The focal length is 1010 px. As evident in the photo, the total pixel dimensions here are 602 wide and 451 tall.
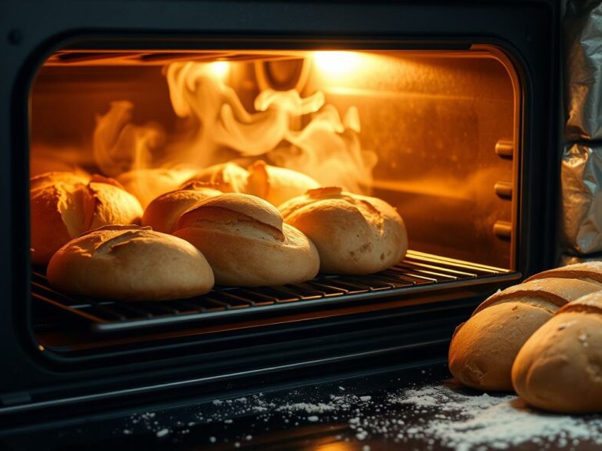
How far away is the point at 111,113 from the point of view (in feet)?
5.98

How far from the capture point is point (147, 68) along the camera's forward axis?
5.98 ft

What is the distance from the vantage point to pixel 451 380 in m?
1.28

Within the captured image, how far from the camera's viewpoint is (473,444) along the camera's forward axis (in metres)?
1.03

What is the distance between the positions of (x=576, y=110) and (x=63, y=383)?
82 centimetres

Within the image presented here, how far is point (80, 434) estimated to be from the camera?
112cm

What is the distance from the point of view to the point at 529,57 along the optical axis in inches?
56.3

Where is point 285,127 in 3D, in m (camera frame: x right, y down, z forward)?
(-0.03, -0.19, 1.93)

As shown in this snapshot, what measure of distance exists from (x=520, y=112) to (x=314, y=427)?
593 mm

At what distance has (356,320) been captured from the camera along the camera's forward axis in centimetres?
134

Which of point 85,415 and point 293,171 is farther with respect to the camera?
point 293,171

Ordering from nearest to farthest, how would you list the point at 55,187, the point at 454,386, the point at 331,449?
the point at 331,449 < the point at 454,386 < the point at 55,187

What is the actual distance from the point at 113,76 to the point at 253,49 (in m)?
0.63

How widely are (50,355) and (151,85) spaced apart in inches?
31.7

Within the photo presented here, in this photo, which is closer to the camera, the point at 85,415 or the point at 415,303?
the point at 85,415

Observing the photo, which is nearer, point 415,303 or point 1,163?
point 1,163

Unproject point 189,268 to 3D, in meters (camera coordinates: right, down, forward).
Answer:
(-0.14, 0.05, 1.27)

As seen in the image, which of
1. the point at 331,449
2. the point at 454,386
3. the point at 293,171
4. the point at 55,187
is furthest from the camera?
the point at 293,171

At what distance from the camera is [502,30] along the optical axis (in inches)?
54.9

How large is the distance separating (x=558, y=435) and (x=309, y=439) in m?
0.26

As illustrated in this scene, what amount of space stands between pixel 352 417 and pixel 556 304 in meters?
0.29

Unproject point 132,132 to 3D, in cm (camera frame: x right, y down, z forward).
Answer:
(-31, -17, 186)

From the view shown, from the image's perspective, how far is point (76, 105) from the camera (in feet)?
5.84
